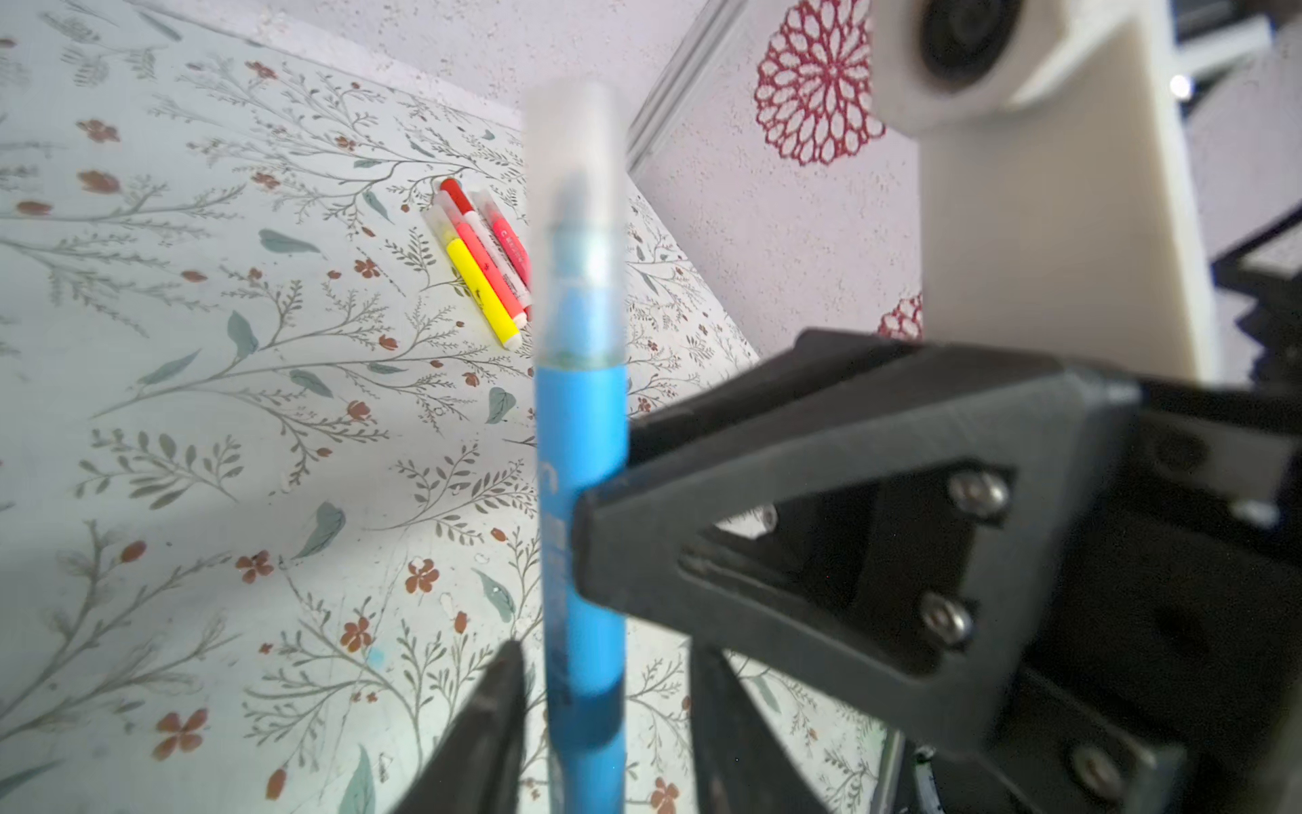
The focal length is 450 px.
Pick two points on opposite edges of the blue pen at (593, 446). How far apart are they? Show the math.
Physical size ≈ 1.4 cm
Opposite edges: (538, 448), (626, 446)
Size in the image = √((626 − 538)² + (448 − 446)²) = 88 px
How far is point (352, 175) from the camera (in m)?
0.356
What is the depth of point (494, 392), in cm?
32.3
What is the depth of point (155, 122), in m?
0.277
